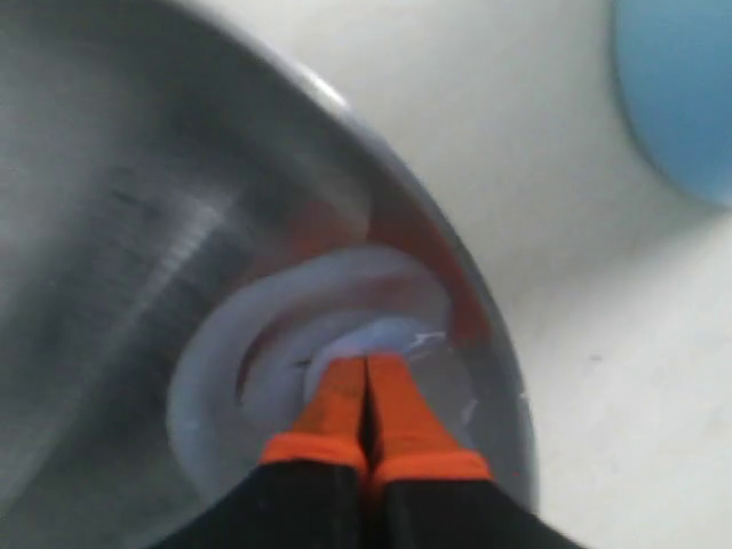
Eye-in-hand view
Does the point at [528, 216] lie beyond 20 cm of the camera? no
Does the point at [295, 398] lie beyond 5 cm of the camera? yes
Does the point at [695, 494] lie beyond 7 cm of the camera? yes
